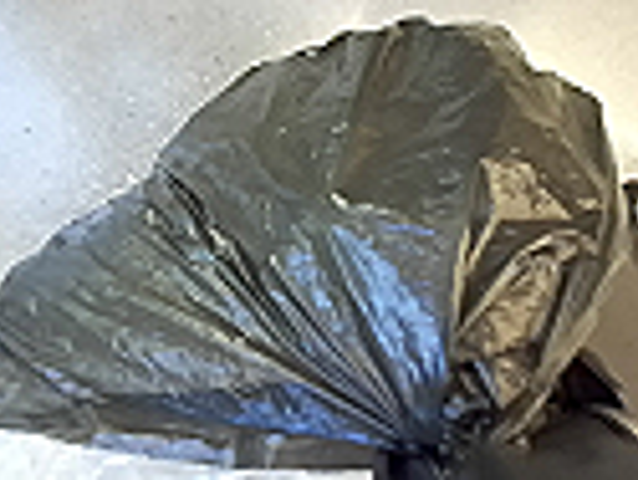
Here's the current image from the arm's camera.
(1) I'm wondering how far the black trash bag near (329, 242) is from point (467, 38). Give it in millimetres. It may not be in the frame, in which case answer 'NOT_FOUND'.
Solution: 112 mm
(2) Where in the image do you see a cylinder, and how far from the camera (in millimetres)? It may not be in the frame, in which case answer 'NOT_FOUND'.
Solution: NOT_FOUND
